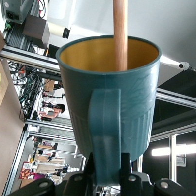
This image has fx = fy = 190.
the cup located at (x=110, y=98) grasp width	6.3 cm
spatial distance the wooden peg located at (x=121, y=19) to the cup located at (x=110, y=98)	5.9 cm
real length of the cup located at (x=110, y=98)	11.4 cm
